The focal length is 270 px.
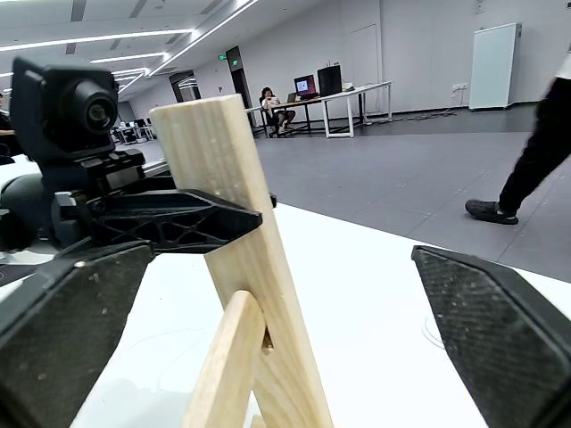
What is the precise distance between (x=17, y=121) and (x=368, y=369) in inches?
11.68

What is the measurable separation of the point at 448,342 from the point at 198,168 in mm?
112

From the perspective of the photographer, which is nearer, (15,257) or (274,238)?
(274,238)

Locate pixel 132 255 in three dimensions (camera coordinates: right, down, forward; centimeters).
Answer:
(-4.7, 0.8, 8.5)

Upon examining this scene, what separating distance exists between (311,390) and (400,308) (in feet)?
0.675

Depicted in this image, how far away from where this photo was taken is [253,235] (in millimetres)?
125

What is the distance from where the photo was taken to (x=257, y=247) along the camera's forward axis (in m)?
0.126

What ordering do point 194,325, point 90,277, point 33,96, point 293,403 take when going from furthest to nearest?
point 194,325
point 293,403
point 33,96
point 90,277

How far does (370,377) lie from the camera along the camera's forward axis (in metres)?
0.247

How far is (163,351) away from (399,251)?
0.340 m

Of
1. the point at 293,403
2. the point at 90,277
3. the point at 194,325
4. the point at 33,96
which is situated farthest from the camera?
the point at 194,325

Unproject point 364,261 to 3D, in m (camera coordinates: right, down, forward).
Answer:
(0.118, 0.046, 0.397)

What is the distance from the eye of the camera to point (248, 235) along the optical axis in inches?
4.94

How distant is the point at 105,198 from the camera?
0.429 feet

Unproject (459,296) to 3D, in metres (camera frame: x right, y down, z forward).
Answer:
(0.047, 0.018, 0.072)

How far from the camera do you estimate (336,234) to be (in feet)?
1.569

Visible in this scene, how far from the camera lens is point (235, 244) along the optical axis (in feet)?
0.422

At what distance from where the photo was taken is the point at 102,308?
0.071 meters

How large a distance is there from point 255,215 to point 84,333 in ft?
0.225

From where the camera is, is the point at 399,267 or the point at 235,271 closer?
the point at 235,271

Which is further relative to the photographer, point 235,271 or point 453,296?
point 235,271

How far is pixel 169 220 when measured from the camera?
0.116 metres

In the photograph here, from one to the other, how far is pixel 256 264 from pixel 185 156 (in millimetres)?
58
